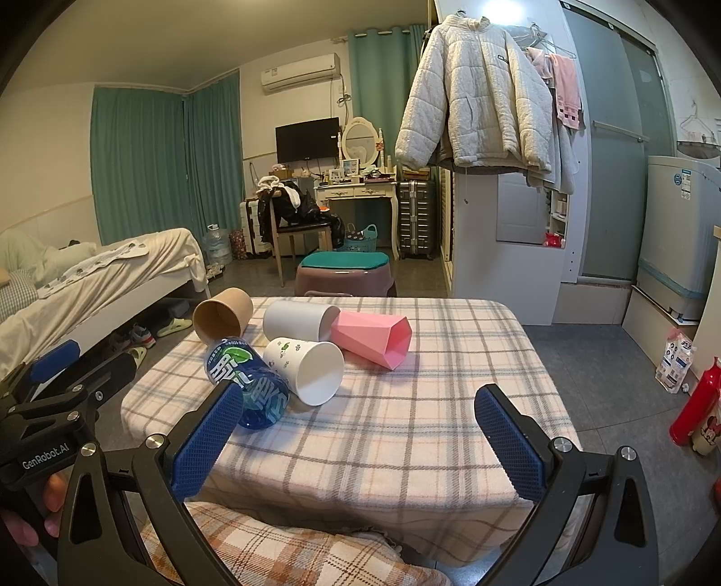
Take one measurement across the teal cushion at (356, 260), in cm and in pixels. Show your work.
Actual size ≈ 31.2 cm
Endpoints: (303, 259), (388, 261)
Size in the image = √((388 - 303)² + (261 - 259)²) = 85 px
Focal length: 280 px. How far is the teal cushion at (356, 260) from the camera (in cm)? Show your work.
Distance from the camera = focal length × actual size / size in the image = 280 × 31.2 / 85 = 102.8 cm
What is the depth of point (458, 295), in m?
1.365
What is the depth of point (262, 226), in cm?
205.3
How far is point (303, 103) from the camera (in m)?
2.424
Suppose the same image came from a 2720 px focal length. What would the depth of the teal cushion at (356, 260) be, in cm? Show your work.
Distance from the camera = focal length × actual size / size in the image = 2720 × 31.2 / 85 = 998.4 cm
